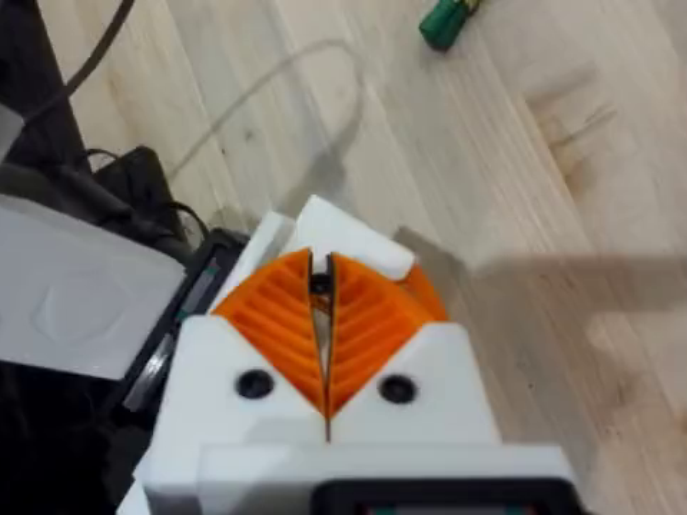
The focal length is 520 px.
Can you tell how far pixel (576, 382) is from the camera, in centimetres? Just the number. 35.5
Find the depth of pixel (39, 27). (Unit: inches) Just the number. 19.7
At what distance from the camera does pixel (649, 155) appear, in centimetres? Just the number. 34.6
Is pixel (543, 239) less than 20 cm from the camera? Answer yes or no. no
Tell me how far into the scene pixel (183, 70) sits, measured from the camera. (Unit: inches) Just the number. 17.7
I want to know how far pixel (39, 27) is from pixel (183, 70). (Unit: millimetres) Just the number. 182
